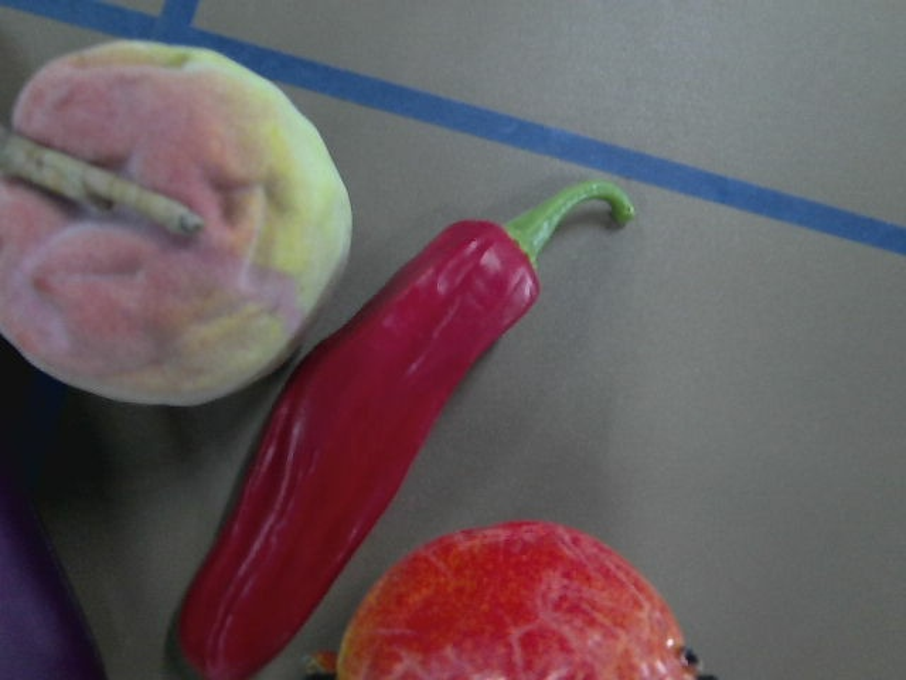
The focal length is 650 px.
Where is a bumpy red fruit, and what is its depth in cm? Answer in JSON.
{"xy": [517, 601], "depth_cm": 13.0}
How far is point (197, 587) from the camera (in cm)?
16.5
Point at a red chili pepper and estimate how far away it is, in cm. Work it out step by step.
Pixel: (354, 414)
Edges: (180, 643), (529, 211)
Size in the image = sqrt((529 - 180)**2 + (643 - 211)**2) = 555 px
True size ~ 14.7 cm
Depth = focal length * true size / size in the image = 650 * 14.7 / 555 = 17.2 cm
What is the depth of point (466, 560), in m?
0.141
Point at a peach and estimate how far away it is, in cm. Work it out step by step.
Pixel: (139, 312)
Edges: (175, 47), (175, 404)
Size in the image = 404 - 47 = 357 px
True size ~ 7.8 cm
Depth = focal length * true size / size in the image = 650 * 7.8 / 357 = 14.2 cm
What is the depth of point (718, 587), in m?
0.199
